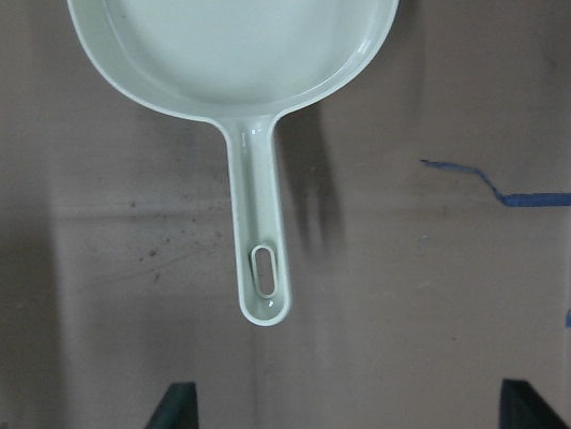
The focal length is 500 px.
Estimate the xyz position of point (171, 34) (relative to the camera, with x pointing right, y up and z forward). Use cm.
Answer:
(-8.4, 13.3, 37.3)

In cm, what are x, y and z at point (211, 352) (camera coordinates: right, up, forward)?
(-5.9, -11.0, 40.3)

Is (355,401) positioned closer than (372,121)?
No

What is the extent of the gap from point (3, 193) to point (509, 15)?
1.335ft

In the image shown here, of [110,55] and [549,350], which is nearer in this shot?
[110,55]

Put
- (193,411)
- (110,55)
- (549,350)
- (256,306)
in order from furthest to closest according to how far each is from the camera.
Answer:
(549,350), (110,55), (256,306), (193,411)

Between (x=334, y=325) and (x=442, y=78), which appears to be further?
(x=334, y=325)

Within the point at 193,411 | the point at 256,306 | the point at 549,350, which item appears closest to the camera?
the point at 193,411

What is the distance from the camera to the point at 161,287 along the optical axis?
15.70 inches

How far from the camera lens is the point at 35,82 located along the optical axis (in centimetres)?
38.5

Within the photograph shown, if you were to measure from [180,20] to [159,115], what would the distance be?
7.1 cm

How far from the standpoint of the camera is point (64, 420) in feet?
1.37

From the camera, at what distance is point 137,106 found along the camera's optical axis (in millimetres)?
383

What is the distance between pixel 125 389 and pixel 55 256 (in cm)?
12.1

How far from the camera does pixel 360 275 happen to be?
0.39m

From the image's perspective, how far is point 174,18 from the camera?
1.219 feet

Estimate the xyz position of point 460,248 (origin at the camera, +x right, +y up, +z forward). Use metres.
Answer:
(0.136, -0.026, 0.382)

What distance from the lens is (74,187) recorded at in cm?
39.3

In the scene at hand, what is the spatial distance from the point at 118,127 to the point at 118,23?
7.6 centimetres

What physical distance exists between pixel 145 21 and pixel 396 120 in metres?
0.20

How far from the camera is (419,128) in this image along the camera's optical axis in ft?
1.22

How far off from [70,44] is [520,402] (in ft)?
1.25

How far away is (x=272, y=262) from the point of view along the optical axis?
0.32 meters
